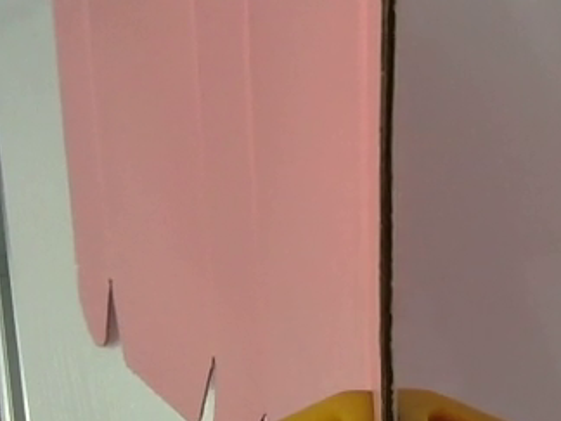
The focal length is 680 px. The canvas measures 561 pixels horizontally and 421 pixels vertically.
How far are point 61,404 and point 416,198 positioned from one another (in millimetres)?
200

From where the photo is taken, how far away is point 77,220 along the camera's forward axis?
0.367 meters

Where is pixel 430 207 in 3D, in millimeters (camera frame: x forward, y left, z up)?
(274, -62, 1)

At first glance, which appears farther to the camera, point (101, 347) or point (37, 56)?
point (37, 56)

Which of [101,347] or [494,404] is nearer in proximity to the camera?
[494,404]

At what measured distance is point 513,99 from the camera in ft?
0.869

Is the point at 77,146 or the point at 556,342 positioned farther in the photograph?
the point at 77,146

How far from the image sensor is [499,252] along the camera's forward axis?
0.838ft

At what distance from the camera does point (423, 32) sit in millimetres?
292

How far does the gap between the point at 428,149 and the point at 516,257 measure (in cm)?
5.9

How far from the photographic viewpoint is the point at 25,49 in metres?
0.419

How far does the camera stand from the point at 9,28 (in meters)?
0.430

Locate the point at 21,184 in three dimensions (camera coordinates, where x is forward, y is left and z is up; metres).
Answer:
(0.396, 0.141, 0.015)

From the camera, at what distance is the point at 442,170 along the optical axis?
0.274 metres

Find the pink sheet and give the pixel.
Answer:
(262, 108)

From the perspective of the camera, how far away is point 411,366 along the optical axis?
26.4cm

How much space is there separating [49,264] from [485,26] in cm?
24.9
